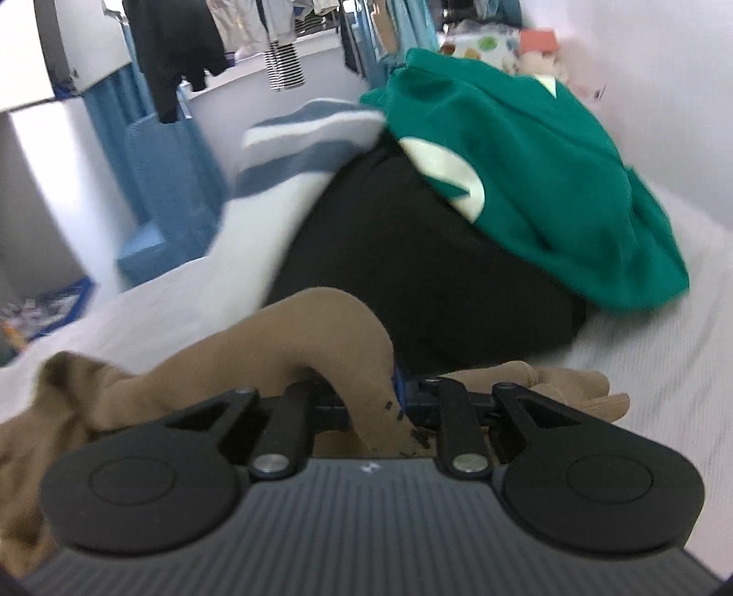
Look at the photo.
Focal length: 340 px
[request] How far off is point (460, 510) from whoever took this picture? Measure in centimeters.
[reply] Estimated at 4.5 centimeters.
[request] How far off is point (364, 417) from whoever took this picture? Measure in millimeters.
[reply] Close to 88 millimeters.
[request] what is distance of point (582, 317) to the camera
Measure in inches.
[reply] It's about 11.1 inches away.
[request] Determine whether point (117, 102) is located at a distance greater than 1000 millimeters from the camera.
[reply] Yep.
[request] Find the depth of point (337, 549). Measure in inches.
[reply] That's 1.5 inches.
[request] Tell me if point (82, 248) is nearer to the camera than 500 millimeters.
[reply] Nope.
